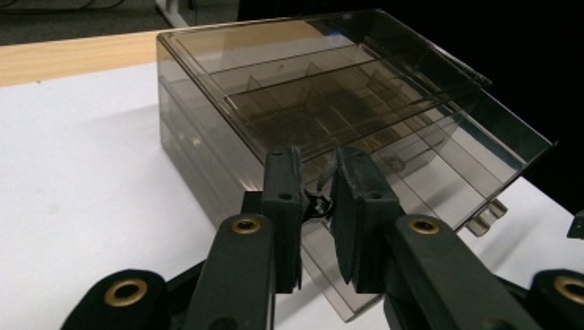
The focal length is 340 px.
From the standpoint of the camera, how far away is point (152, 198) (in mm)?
255

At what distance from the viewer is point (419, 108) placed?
231mm

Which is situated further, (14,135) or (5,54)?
(5,54)

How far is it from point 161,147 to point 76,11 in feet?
5.301

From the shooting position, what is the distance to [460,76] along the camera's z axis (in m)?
0.289

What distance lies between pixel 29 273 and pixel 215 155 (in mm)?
131

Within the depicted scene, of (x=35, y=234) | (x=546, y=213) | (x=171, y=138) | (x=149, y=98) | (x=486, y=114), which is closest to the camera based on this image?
(x=35, y=234)

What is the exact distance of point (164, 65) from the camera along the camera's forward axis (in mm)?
224

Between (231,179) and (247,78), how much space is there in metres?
0.116

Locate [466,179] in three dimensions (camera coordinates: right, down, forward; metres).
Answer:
(0.165, 0.013, 0.325)

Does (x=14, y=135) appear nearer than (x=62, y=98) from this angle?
Yes

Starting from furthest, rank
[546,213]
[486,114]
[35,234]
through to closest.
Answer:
[546,213]
[486,114]
[35,234]

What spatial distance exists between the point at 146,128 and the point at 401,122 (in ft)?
0.697

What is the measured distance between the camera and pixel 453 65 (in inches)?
11.49

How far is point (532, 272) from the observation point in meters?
0.296

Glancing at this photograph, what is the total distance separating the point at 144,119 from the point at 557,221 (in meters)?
0.418

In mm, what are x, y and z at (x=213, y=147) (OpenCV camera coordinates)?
(-46, -10, 203)

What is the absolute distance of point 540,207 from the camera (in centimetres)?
35.7

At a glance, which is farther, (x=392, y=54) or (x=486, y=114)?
(x=392, y=54)

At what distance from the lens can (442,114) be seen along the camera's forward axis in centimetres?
26.2

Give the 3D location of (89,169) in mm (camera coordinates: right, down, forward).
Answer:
(-154, 4, 257)

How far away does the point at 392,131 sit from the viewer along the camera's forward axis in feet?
0.756

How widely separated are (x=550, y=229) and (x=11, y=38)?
171.7 cm
